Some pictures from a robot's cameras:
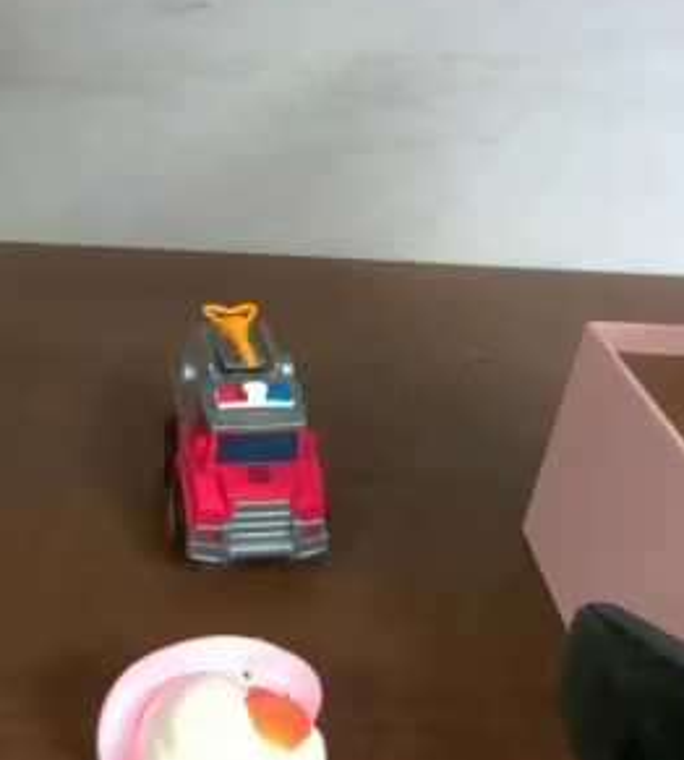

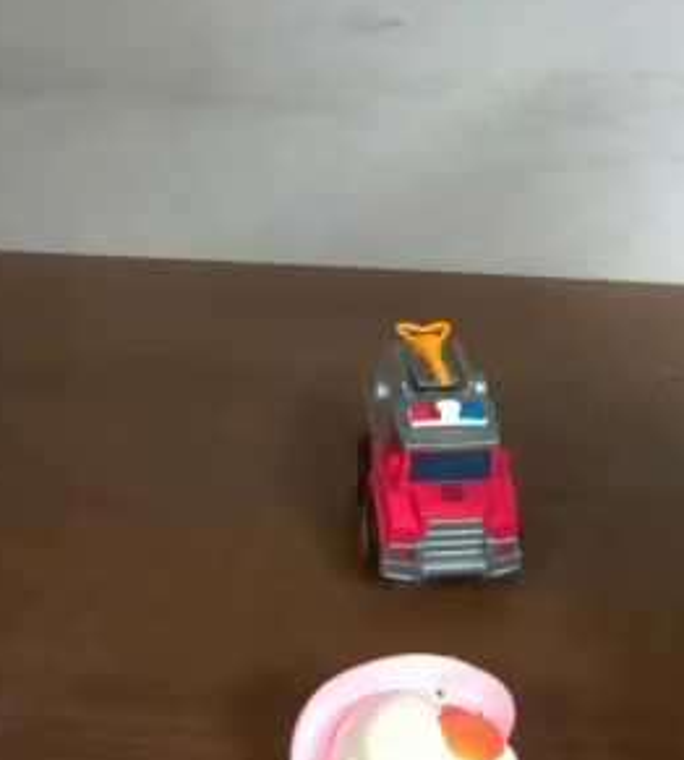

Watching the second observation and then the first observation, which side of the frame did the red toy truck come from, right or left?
right
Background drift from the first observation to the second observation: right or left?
right
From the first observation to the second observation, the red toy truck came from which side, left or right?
left
